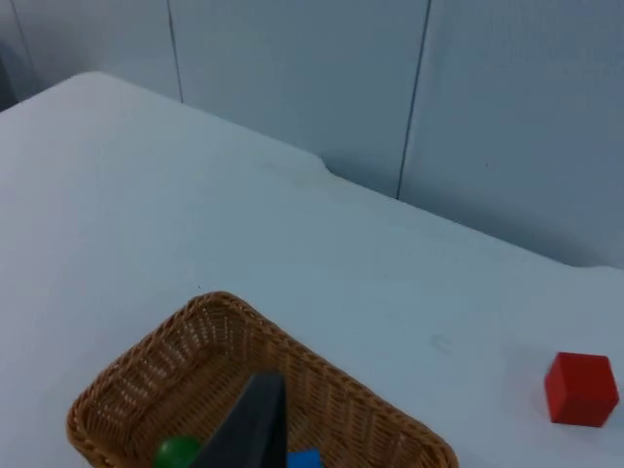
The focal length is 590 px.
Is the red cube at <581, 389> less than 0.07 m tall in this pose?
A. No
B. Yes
B
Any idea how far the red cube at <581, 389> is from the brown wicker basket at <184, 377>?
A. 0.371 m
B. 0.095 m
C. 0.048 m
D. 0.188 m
A
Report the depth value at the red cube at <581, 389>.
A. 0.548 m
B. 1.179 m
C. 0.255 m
A
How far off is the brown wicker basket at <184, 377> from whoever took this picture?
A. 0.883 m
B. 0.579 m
B
